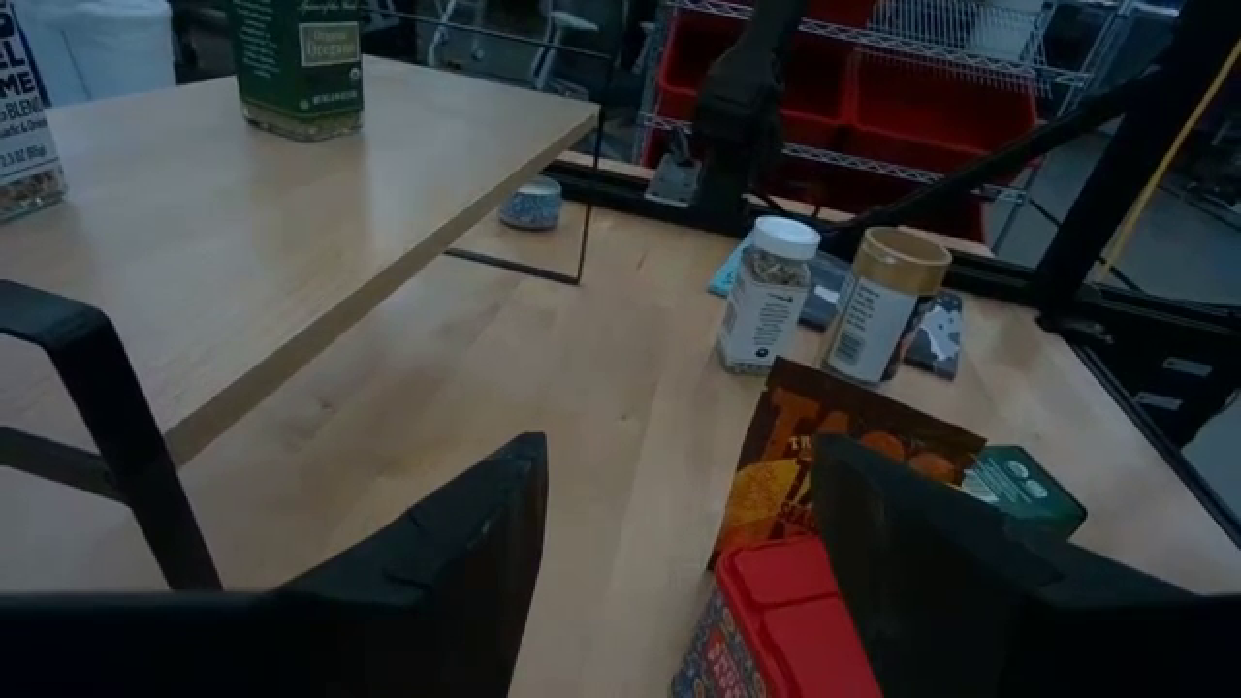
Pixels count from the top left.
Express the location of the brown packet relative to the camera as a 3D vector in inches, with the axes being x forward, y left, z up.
(9.6, -2.9, -0.8)
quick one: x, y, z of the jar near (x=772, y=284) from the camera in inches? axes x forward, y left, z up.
(16.5, -3.9, 1.9)
